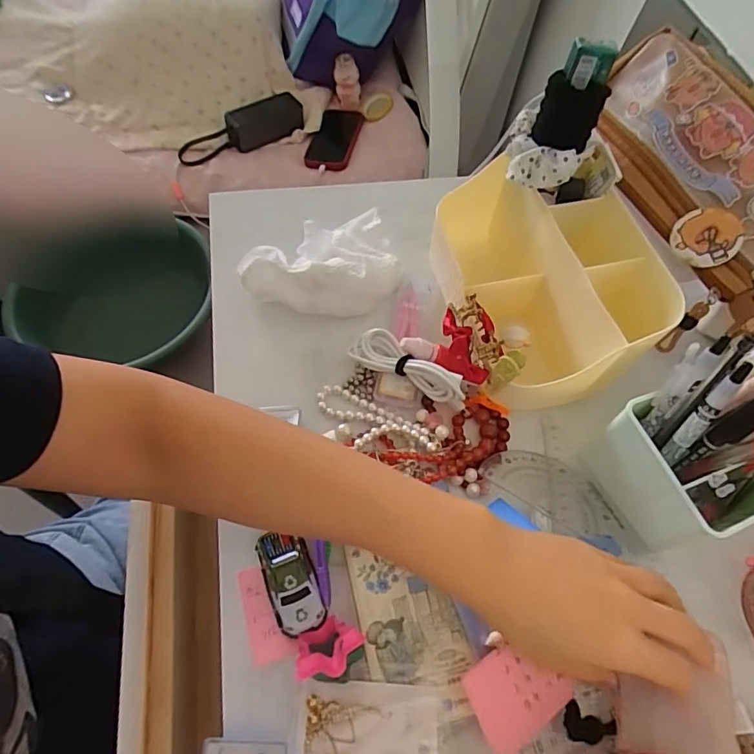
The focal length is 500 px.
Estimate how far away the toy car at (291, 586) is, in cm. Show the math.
Edge pixels: (275, 533), (307, 633)
Physical size ≈ 6.5 cm
Apparent size = √((307 − 275)² + (633 − 533)²) = 105 px
Distance = focal length × physical size ÷ apparent size = 500 × 6.5 ÷ 105 = 31.0 cm
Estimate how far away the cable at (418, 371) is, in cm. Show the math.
Edge pixels: (355, 342), (465, 396)
Physical size ≈ 9.2 cm
Apparent size = √((465 − 355)² + (396 − 342)²) = 123 px
Distance = focal length × physical size ÷ apparent size = 500 × 9.2 ÷ 123 = 37.4 cm
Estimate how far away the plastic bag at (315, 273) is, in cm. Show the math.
Edge pixels: (242, 285), (398, 258)
Physical size ≈ 13.4 cm
Apparent size = √((398 − 242)² + (285 − 258)²) = 158 px
Distance = focal length × physical size ÷ apparent size = 500 × 13.4 ÷ 158 = 42.4 cm
